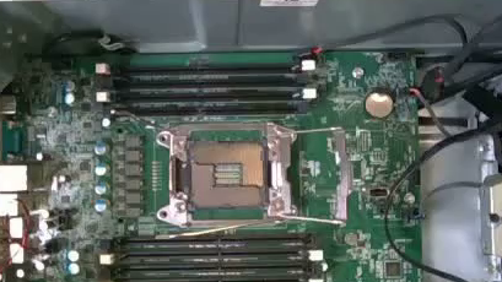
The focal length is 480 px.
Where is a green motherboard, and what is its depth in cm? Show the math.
Pixel: (212, 186)
Edges: (33, 235), (383, 205)
Size in pixels = √((383 - 33)² + (235 - 205)²) = 351 px
Physical size ≈ 25.9 cm
Depth = focal length × physical size / size in pixels = 480 × 25.9 / 351 = 35.4 cm
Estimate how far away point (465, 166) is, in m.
0.369
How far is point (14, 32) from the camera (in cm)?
29.5
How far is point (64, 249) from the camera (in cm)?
35.8
